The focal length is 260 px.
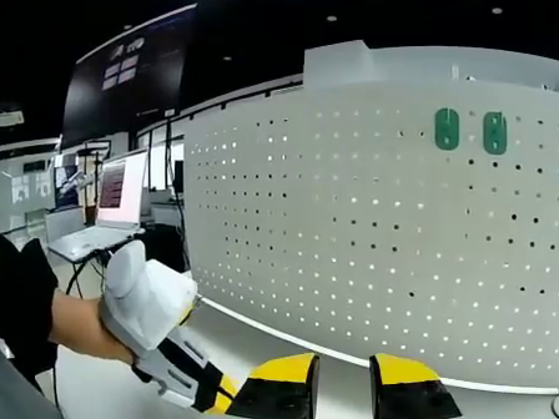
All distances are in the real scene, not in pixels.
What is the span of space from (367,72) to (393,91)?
273.6 centimetres

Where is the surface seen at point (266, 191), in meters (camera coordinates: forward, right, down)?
(0.378, -0.019, -0.026)

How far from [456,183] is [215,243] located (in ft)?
1.299

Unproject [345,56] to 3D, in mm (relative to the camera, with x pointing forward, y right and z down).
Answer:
(2597, 647, -1768)

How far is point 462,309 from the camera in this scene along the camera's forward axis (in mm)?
223

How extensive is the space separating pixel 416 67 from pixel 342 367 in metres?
2.905

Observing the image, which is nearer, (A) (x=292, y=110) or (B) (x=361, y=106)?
(B) (x=361, y=106)

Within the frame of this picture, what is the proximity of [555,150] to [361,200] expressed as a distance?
229 millimetres

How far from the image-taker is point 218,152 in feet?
1.442

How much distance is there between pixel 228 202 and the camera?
434 millimetres

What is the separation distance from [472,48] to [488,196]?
2944 mm

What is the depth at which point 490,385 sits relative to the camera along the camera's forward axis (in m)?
0.195

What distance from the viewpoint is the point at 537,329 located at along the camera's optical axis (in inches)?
6.39

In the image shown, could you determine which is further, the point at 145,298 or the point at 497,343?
the point at 497,343

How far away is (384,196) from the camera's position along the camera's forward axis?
0.271 meters

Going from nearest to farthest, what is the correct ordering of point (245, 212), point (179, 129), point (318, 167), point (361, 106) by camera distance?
point (361, 106)
point (318, 167)
point (245, 212)
point (179, 129)

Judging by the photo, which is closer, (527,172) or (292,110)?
(527,172)

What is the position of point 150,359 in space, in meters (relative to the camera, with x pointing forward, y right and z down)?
(0.182, -0.120, 0.122)

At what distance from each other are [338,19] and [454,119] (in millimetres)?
2803

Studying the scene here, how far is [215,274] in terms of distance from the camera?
48.7 cm

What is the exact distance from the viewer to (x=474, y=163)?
0.676 feet

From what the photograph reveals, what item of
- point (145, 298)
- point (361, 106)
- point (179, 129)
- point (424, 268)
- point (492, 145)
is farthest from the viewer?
point (179, 129)

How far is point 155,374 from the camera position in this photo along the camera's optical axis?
0.175 metres
